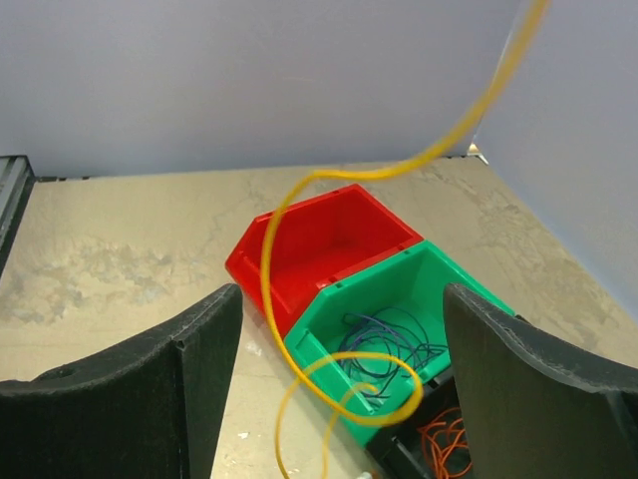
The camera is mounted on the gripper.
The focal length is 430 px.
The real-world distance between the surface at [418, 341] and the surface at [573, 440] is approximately 16in.
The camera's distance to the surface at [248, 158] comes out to 29in.
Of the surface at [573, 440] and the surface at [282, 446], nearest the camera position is the surface at [573, 440].
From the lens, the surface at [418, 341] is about 18in away.
